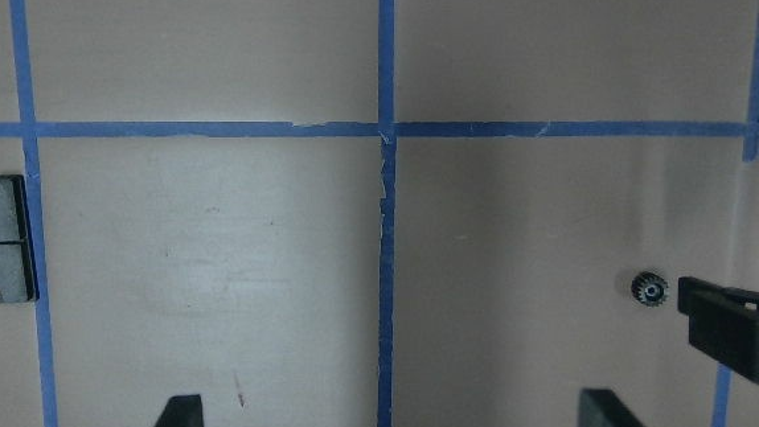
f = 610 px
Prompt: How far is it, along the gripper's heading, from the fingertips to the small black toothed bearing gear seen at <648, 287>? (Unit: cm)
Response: 25.6 cm.

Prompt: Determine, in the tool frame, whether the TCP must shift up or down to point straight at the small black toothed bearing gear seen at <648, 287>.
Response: Down.

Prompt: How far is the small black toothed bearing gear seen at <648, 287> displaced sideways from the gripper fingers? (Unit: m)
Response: Right by 0.196 m.

